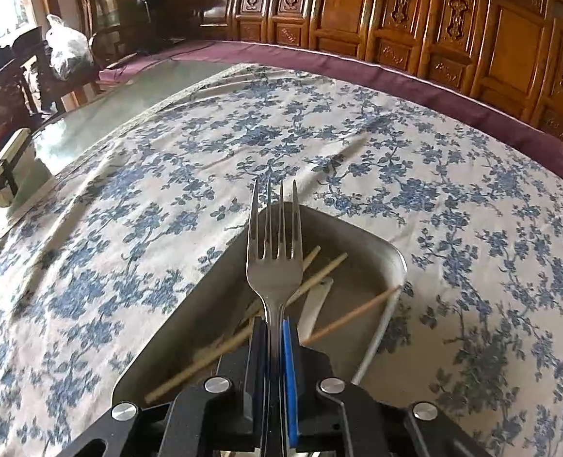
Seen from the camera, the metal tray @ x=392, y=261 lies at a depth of 20.7 cm.
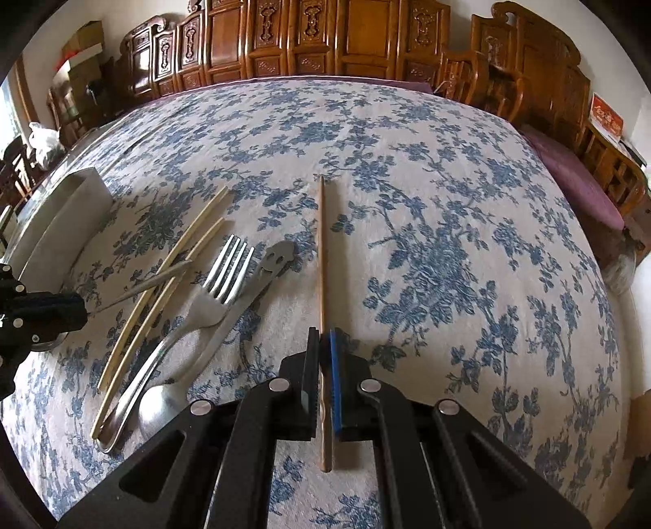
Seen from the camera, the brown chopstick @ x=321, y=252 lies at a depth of 15.7 cm.
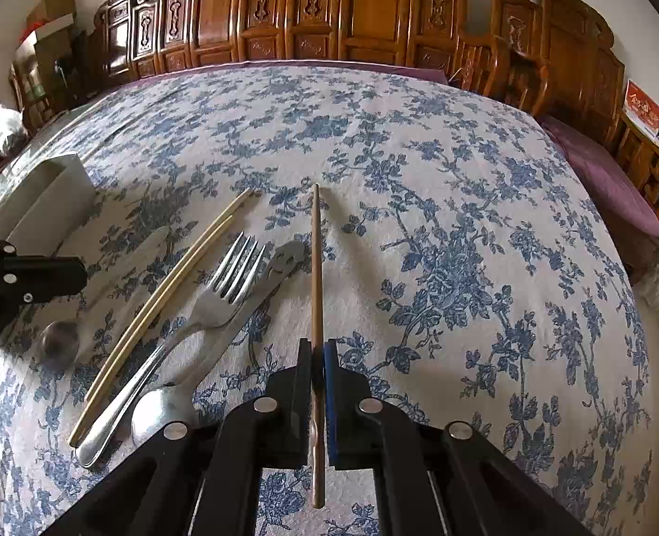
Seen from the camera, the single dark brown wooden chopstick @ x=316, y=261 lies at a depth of 16.2 cm.
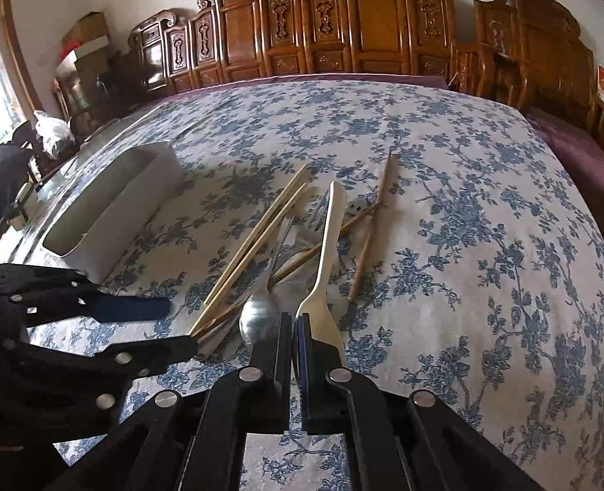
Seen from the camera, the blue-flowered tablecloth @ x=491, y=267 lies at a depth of 17.8 cm.
